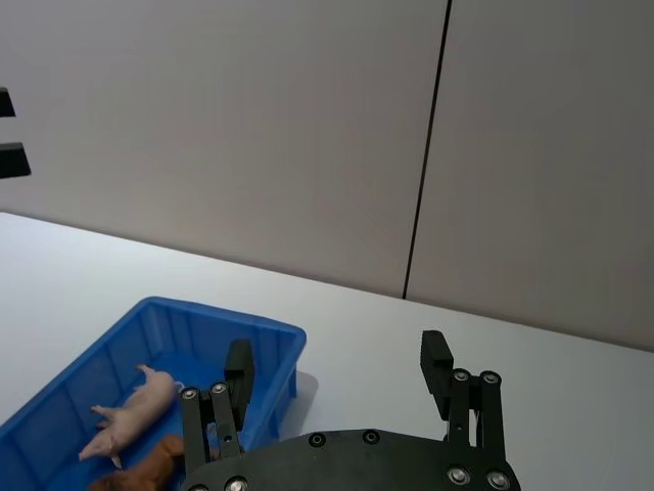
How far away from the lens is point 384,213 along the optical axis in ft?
1.623

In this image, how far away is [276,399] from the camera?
1.024 ft

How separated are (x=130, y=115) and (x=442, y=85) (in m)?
0.408

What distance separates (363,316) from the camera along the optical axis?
500mm

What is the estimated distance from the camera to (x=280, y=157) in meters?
0.505

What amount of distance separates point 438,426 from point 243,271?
32.8cm

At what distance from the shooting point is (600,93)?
370 millimetres

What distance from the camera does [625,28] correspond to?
1.127 ft

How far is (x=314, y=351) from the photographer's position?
1.477 feet

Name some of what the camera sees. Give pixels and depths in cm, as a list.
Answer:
- box (236, 325): 38.5 cm

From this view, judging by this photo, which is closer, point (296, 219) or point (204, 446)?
point (204, 446)

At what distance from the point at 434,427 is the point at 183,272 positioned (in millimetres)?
384

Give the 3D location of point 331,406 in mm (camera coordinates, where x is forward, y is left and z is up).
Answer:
(388, -6, -155)

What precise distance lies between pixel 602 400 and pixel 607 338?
0.103m

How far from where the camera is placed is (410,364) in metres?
0.436

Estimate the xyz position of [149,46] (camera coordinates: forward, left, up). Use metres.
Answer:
(0.491, 0.216, 0.246)

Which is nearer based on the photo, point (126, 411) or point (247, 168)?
point (126, 411)

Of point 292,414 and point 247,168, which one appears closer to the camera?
point 292,414
